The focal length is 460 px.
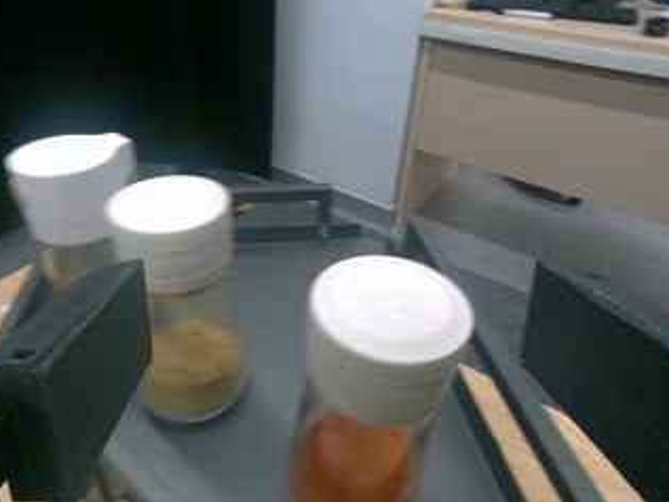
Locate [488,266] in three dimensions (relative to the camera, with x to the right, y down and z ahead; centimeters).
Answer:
(56.1, 5.8, 173.7)

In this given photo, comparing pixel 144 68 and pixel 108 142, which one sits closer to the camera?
pixel 108 142

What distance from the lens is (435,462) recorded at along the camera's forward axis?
262 mm

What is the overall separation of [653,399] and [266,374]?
25.2cm

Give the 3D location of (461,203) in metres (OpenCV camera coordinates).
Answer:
(0.560, -0.212, 2.105)

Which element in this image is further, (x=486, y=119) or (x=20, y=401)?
(x=486, y=119)

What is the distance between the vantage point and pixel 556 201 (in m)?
2.159

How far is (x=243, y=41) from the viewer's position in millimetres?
1648

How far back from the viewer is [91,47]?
149.0 cm

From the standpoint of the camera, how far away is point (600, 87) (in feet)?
4.085

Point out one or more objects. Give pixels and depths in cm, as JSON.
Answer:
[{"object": "tan jar", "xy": [178, 300], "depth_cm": 21.2}, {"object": "brown jar", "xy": [70, 205], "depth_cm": 25.0}, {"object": "orange-red jar", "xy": [372, 387], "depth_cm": 14.5}]

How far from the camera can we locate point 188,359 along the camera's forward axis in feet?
0.760

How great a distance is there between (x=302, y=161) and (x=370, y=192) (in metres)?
0.334

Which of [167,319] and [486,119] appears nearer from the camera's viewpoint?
[167,319]

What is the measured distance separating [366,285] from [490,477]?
0.162 m

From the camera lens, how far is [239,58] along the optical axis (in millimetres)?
1684

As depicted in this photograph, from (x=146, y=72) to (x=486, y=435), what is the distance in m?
1.808

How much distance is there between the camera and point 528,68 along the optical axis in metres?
1.315
